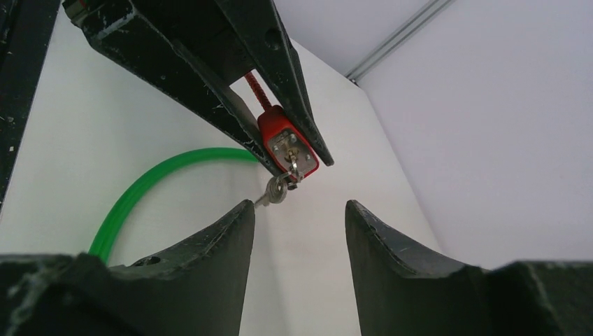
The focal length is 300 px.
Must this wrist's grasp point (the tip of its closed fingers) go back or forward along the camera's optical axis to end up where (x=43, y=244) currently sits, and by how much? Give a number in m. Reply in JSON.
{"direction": "forward", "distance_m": 0.029}

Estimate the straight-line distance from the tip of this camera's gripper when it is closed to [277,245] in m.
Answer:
0.177

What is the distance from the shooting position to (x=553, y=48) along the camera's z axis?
588 mm

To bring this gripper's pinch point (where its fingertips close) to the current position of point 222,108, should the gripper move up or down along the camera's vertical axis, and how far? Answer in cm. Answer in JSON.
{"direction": "up", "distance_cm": 4.6}

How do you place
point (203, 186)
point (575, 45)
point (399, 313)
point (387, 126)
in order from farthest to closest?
point (387, 126) → point (575, 45) → point (203, 186) → point (399, 313)

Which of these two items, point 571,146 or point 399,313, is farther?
point 571,146

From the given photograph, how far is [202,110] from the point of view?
0.139 m

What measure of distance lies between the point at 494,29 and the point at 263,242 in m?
0.717

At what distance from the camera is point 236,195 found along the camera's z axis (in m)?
0.311

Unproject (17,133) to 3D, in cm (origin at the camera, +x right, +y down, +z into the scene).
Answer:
(-20.1, -2.5, 21.3)

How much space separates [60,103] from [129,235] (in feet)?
0.386

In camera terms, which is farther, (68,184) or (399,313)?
(68,184)

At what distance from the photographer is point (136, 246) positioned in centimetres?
21.4

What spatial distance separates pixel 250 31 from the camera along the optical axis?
123mm

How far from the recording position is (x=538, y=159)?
57.0 centimetres

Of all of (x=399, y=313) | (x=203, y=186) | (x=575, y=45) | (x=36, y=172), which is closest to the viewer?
(x=399, y=313)

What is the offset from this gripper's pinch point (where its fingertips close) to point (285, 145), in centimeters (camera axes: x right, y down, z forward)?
(-0.6, -3.0, 0.5)

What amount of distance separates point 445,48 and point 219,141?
666 millimetres

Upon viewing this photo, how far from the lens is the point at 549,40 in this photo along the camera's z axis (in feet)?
1.954

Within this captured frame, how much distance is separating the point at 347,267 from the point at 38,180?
0.317 meters

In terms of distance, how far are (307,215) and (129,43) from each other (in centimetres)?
29.9

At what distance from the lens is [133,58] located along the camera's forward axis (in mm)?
112

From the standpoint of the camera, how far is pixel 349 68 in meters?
0.908

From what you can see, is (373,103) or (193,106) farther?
(373,103)

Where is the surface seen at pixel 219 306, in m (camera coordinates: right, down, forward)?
(-0.023, 0.040, 0.087)

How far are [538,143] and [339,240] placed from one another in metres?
0.467

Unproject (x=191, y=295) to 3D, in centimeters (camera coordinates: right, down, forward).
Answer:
(-2.4, 2.8, 6.7)
